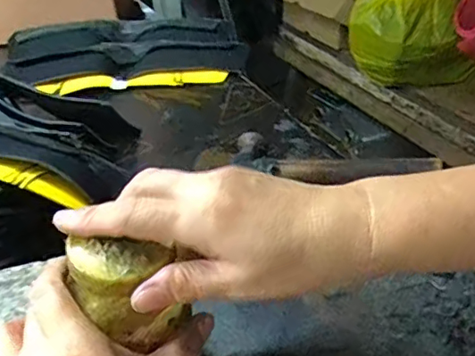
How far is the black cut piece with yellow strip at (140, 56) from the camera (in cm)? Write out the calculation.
Endpoints: (8, 56), (248, 49)
True size ≈ 32.2 cm
Size in pixels = √((248 − 8)² + (56 − 49)²) = 240 px
Focal length ≈ 550 px
Depth = focal length × true size / size in pixels = 550 × 32.2 / 240 = 73.8 cm
